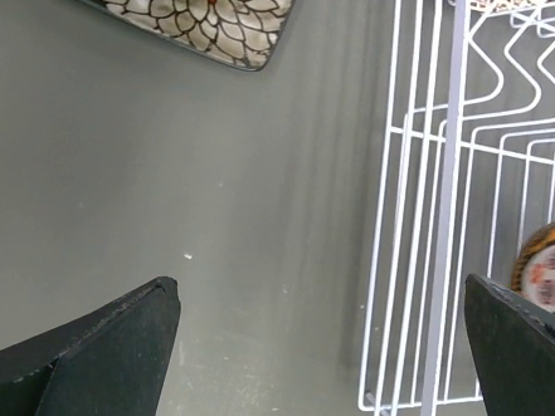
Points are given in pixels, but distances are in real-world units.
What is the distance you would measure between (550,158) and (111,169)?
352 mm

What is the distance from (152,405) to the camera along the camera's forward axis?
0.129 meters

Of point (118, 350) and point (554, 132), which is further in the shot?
point (554, 132)

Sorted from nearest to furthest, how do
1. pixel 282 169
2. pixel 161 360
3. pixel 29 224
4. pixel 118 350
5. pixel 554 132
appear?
1. pixel 118 350
2. pixel 161 360
3. pixel 29 224
4. pixel 282 169
5. pixel 554 132

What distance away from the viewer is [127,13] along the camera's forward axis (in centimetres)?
28.0

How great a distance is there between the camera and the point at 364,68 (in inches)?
13.84

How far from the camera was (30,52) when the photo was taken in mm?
283

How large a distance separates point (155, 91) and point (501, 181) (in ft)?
0.900

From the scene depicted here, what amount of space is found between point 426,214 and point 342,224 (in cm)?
7.0

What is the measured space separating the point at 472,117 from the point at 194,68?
0.213 m

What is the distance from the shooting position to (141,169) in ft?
0.987

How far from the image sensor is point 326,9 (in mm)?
342

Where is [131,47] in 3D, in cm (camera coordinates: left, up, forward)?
(8.6, 9.5, 30.0)

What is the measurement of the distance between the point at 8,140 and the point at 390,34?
0.849 ft

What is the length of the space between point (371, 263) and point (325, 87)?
0.129 m

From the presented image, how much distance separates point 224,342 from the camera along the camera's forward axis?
1.038ft

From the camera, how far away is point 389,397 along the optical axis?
0.356 meters

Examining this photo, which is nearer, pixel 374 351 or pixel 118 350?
pixel 118 350

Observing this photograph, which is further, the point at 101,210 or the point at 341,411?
the point at 341,411

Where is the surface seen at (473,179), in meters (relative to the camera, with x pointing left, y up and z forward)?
(-0.156, 0.023, 0.380)

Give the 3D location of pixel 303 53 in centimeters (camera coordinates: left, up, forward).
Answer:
(-1.8, 10.5, 33.6)

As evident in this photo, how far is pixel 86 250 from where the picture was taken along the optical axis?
11.43 inches

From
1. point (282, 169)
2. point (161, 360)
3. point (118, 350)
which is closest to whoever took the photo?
point (118, 350)
